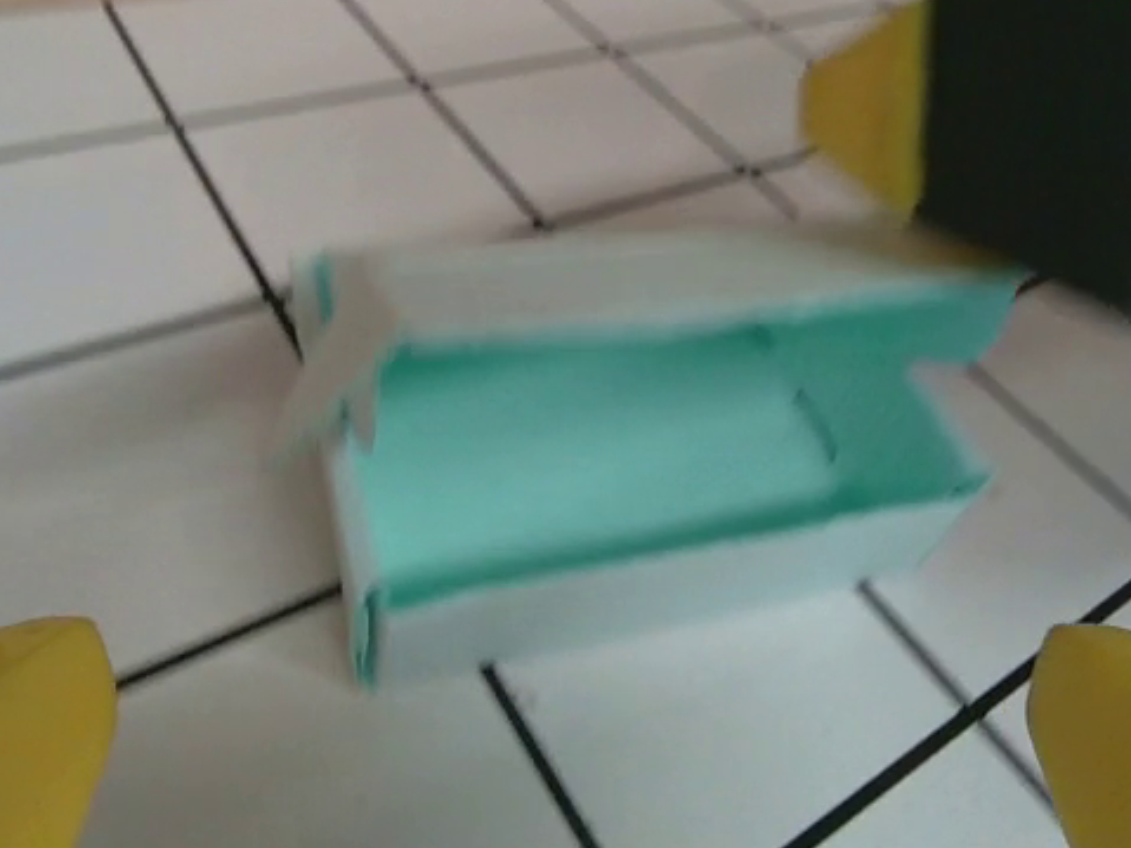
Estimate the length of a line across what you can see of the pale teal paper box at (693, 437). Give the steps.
Actual span: about 15.6 cm
Opposite edges: (328, 471), (944, 415)
Span in pixels = sqrt((944 - 328)^2 + (471 - 415)^2) = 619 px
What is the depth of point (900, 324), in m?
0.25
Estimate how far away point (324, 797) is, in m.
0.19
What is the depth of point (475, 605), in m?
0.20
